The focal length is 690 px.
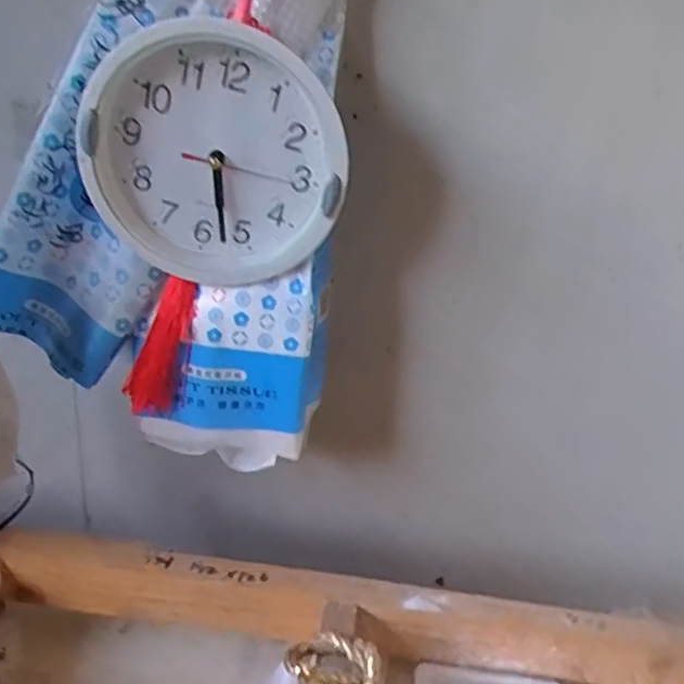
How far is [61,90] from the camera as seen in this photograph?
41.6cm

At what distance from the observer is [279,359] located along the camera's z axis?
0.47 m

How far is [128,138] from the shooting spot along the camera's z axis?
0.42 metres

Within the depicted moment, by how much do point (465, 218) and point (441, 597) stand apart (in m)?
0.28

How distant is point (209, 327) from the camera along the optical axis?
46.4 centimetres

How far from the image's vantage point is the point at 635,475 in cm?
57.3

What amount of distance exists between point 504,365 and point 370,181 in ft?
0.61

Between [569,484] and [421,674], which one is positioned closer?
[421,674]

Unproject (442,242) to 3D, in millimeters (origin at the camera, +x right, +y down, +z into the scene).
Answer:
(76, -75, 521)

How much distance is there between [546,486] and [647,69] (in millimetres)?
331

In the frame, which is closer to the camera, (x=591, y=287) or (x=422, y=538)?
(x=591, y=287)

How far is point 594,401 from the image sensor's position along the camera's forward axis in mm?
562

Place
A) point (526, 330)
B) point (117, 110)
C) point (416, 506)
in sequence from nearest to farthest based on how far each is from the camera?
point (117, 110)
point (526, 330)
point (416, 506)

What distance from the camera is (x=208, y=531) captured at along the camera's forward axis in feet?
2.36

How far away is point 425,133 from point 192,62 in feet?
0.55

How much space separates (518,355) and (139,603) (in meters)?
0.34

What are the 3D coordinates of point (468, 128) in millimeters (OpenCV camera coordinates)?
(89, -150, 485)

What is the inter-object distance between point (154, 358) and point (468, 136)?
26.7 cm

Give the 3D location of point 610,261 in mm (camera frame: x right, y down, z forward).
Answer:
(205, -61, 527)

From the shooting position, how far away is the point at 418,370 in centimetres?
56.4

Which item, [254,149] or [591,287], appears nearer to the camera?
[254,149]

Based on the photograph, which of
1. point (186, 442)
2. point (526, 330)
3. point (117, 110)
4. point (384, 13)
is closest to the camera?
point (117, 110)

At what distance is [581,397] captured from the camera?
1.844ft
